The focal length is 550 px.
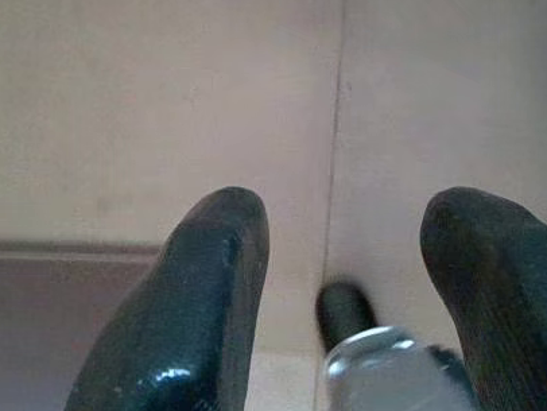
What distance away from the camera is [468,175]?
644mm

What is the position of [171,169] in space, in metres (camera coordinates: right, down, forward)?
(-0.122, -0.045, 0.670)

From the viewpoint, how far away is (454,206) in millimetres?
90

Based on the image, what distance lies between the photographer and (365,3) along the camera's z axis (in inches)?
25.46

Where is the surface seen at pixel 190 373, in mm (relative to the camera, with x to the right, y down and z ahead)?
(-8, 17, 57)

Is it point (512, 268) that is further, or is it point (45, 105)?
point (45, 105)

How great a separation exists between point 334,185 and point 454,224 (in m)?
0.573

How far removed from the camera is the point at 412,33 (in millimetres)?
644

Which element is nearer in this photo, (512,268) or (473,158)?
(512,268)

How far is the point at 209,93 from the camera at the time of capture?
0.663 meters

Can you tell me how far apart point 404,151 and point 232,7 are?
0.894 feet

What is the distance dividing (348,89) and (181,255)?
607 mm

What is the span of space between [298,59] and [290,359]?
0.361 meters

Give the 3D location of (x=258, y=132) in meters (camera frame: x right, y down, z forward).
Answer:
(-0.018, -0.088, 0.661)

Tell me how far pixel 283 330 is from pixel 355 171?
0.688 ft

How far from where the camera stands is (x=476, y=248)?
7.7 centimetres

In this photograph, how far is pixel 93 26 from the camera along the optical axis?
67.1 cm

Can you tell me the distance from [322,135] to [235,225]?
0.589 m

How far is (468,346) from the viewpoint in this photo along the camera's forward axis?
0.082m

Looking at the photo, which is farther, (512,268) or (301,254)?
(301,254)

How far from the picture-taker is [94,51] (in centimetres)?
67.2
